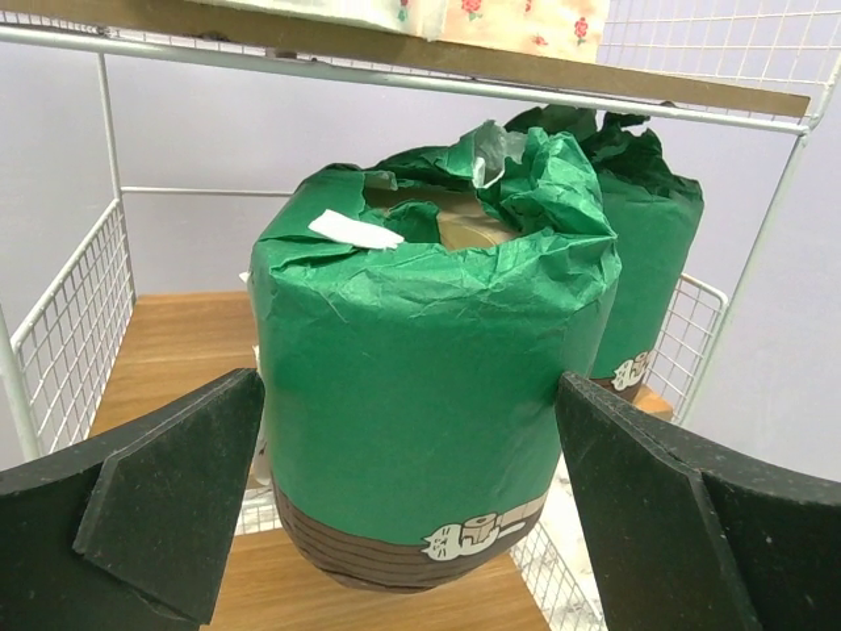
(1) What direction, left or right, puts the gripper in line with the top shelf board located at (348,42)? Tell me briefly.
Solution: I'd say left.
(2) Distance, please: fingertips to the green paper-wrapped roll located at (413,358). [m] A rough figure will do. Tell me briefly.
Solution: About 0.02 m from the green paper-wrapped roll located at (413,358).
(3) What advance is still needed to bring the fingertips level with the top shelf board located at (348,42)? [m] A rough figure will do. Tell me briefly.
Solution: Around 0.07 m forward.
